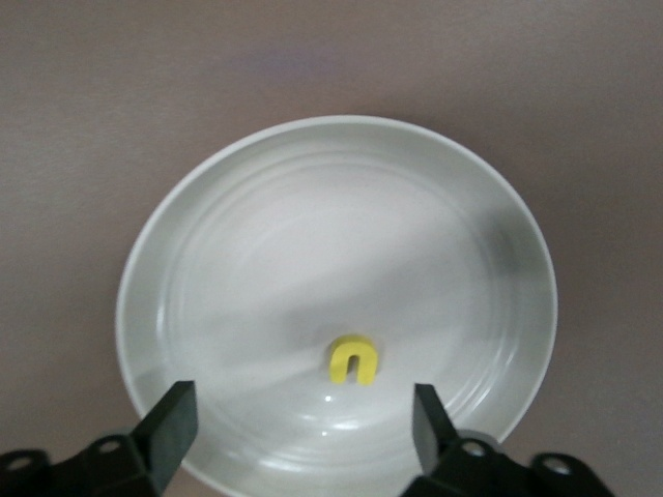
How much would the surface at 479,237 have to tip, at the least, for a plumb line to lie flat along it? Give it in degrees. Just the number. 61
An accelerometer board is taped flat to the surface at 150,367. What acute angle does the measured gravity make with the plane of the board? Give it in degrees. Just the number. 50
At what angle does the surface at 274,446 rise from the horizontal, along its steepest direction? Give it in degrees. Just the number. 17
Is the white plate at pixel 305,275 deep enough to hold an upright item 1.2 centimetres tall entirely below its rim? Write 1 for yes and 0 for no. 1
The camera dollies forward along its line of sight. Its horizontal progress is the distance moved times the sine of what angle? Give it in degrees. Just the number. 15
